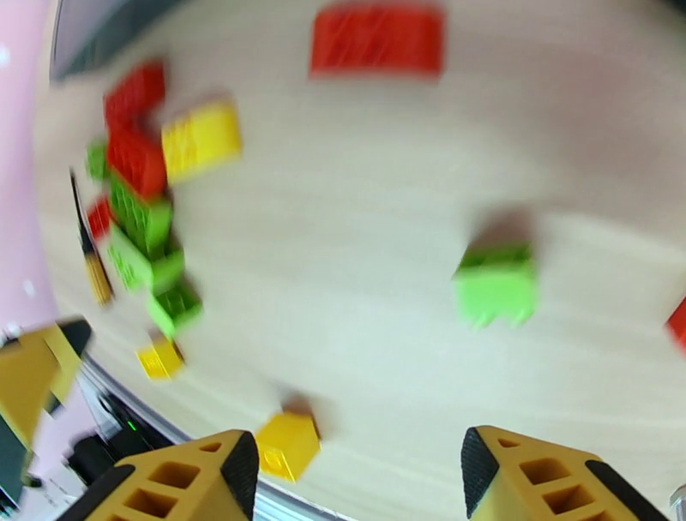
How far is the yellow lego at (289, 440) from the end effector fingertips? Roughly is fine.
146 mm

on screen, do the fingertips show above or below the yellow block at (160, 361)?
below

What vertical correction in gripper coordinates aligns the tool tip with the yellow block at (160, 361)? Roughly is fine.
down: 111 mm

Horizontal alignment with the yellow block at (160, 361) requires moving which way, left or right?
left

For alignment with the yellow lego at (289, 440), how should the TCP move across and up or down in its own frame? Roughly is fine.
left: 44 mm, down: 113 mm

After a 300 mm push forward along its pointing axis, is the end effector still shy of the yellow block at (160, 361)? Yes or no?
no

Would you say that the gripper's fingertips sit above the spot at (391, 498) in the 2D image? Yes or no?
yes

